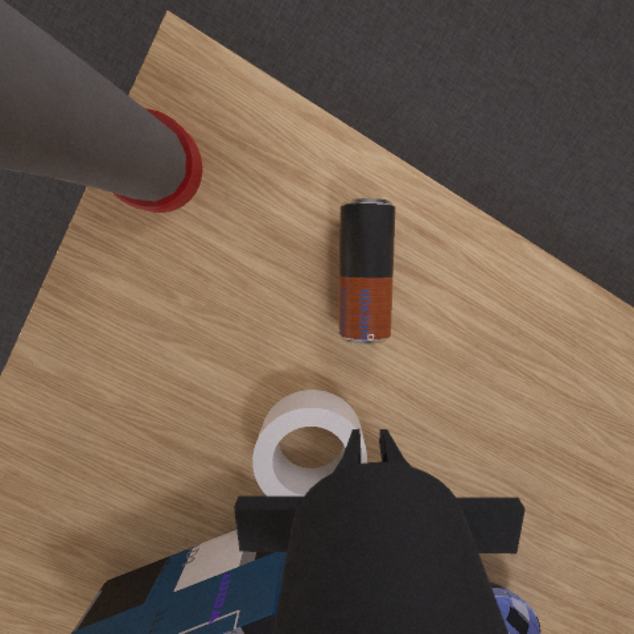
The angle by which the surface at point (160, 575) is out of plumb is 0°.
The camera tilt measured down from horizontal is 80°.
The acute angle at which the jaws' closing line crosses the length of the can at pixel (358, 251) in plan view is 89°.
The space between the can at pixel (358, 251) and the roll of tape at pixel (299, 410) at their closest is 68 millimetres.
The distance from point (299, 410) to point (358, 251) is 163 millimetres.
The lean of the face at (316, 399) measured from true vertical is 0°.
